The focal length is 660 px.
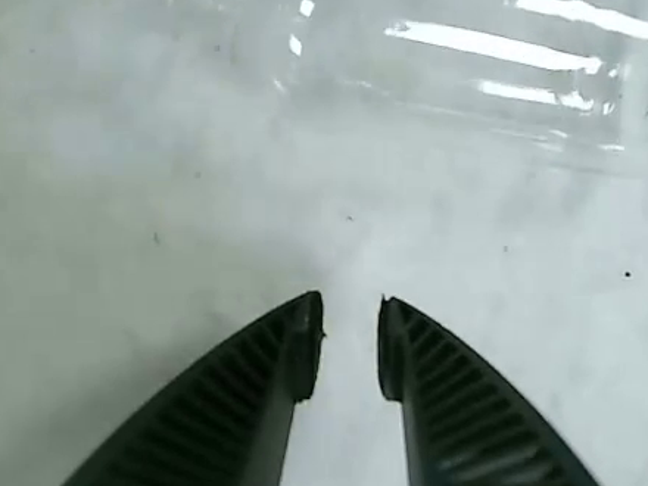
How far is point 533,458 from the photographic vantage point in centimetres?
9.3

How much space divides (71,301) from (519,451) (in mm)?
104

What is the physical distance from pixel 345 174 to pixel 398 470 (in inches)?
2.87

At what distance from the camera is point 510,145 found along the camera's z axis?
172 millimetres

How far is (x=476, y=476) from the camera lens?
0.091 m

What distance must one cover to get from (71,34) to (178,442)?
0.340 ft

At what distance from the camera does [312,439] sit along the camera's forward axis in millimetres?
155

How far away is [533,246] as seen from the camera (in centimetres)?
17.1

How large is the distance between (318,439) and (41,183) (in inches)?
3.35

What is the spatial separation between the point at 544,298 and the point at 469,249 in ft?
0.079

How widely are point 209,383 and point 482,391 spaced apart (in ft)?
0.148

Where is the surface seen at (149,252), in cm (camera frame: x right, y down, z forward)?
(-4.0, 0.2, 15.6)

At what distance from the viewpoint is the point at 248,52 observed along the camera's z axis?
0.162m

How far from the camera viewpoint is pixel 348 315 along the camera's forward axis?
16.2 centimetres

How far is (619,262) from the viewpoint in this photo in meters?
0.173

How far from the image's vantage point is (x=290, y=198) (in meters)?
0.162

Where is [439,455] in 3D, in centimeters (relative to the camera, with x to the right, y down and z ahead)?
(1.7, 3.1, 9.6)

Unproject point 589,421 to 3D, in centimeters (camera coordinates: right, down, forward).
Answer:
(6.9, 4.7, 16.9)
